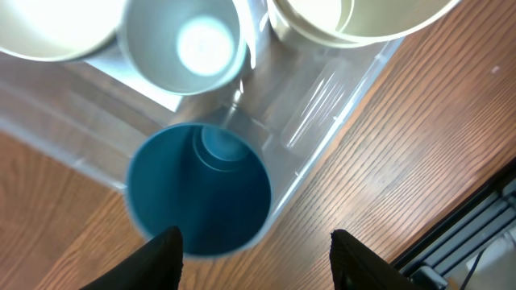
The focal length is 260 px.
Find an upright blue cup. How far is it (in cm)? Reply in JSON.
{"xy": [200, 189], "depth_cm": 25.5}
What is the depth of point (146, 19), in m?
0.188
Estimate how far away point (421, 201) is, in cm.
35.6
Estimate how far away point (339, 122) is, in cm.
32.7
